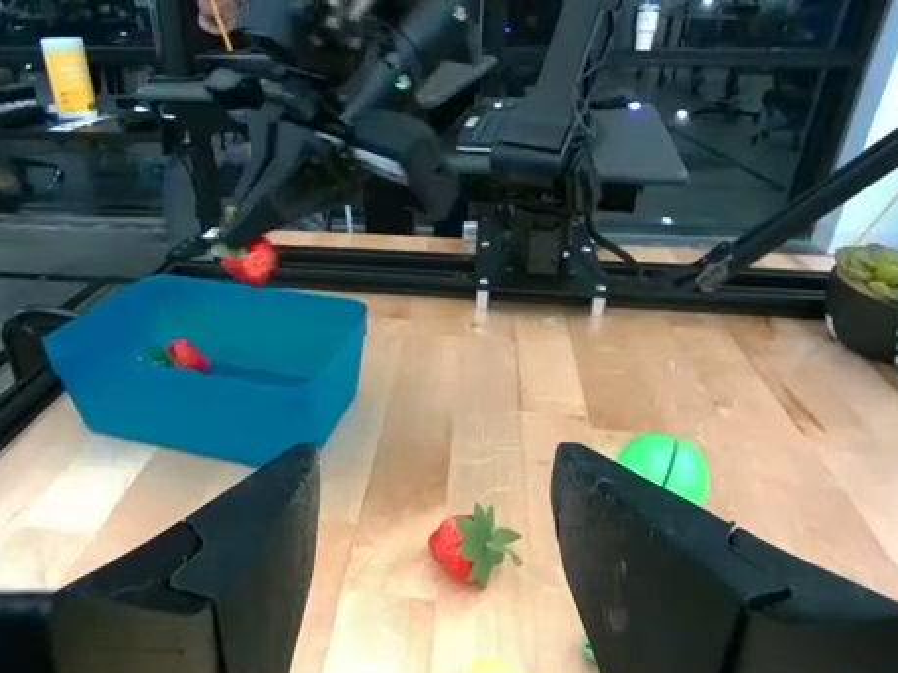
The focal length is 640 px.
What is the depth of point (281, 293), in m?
0.470
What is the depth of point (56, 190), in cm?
351.3
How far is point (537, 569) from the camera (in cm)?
32.7
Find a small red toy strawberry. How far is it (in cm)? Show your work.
Location: (470, 543)
Opposite edges: (443, 565), (504, 528)
Size in the image = √((504 - 443)² + (565 - 528)²) = 71 px
Physical size ≈ 3.5 cm
Distance from the camera = focal length · physical size / size in the image = 640 · 3.5 / 71 = 31.5 cm
